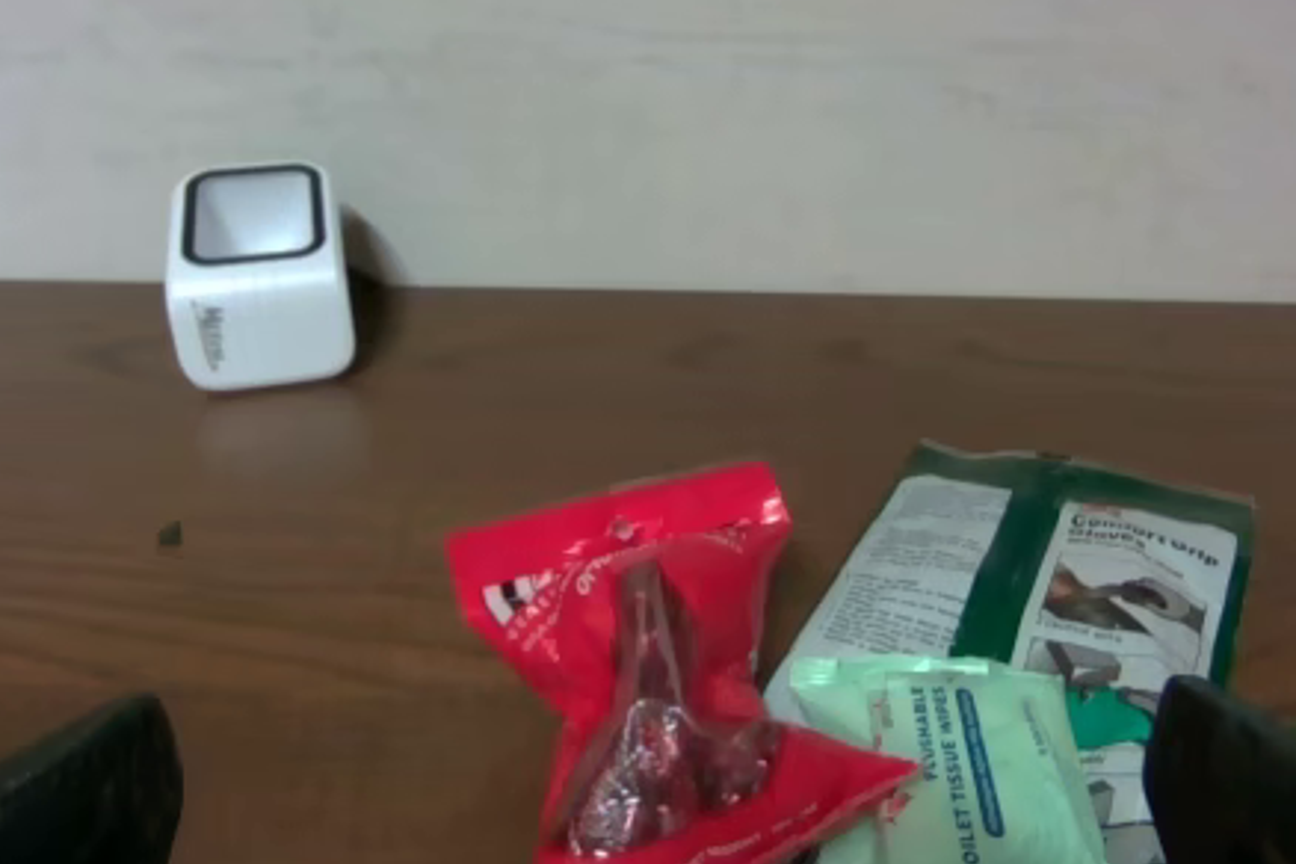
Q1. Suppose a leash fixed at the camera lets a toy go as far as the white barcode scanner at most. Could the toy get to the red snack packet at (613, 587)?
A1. yes

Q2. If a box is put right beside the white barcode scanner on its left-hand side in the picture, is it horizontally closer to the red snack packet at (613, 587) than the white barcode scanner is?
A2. no

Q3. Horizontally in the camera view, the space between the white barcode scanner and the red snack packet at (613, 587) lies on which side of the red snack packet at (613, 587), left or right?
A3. left

